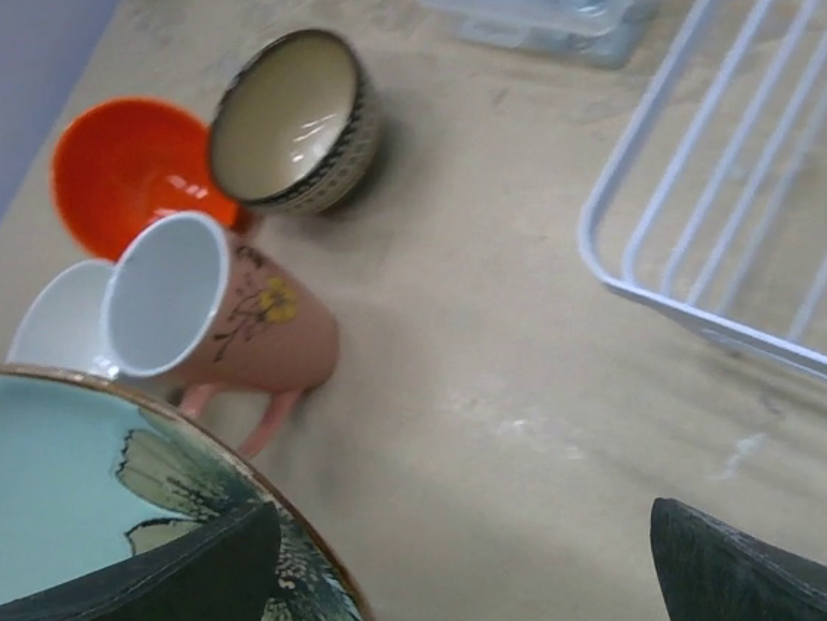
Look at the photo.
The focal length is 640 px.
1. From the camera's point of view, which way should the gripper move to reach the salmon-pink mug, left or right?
left
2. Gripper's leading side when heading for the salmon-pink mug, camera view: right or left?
left
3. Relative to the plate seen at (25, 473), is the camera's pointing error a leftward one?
no
